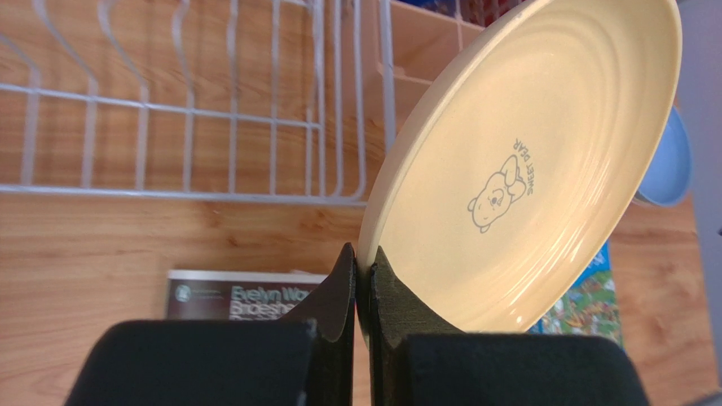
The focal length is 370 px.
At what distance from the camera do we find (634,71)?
17.1 cm

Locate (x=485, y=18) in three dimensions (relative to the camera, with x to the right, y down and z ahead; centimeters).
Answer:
(12.9, -20.3, 39.3)

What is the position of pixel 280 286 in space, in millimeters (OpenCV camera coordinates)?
(-65, 61, 280)

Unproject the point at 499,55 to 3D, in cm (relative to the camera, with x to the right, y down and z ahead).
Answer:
(4.8, -5.5, 13.1)

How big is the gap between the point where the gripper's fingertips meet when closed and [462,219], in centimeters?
5.2

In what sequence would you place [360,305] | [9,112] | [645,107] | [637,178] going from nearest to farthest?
[360,305] → [645,107] → [637,178] → [9,112]

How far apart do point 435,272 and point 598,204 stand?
12.0 centimetres

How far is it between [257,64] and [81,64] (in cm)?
12.6

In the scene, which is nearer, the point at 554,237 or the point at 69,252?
the point at 554,237

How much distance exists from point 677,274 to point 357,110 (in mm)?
603

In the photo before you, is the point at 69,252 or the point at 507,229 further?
the point at 69,252

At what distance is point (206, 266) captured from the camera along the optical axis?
0.281 meters

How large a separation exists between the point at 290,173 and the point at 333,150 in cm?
4.8

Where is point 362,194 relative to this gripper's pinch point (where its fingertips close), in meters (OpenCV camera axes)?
(-0.003, -0.030, 0.198)

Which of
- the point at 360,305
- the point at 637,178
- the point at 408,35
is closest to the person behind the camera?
the point at 360,305

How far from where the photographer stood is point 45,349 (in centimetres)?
23.3

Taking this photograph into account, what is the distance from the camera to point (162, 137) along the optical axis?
0.910ft

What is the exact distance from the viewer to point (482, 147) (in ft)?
0.513

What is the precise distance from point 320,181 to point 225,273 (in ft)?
0.372

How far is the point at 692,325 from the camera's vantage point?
58.4 centimetres

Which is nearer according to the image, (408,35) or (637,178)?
(637,178)

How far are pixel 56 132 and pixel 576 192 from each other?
0.340 m

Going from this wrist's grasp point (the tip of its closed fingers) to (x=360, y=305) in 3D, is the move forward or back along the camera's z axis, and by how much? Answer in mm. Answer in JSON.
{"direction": "back", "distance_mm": 64}

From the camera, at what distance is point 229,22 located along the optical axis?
0.310 m

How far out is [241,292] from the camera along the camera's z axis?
0.876ft

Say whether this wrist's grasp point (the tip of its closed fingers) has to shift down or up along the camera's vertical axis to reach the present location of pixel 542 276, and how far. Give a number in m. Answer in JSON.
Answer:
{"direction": "down", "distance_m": 0.024}

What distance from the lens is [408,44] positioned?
0.337 metres
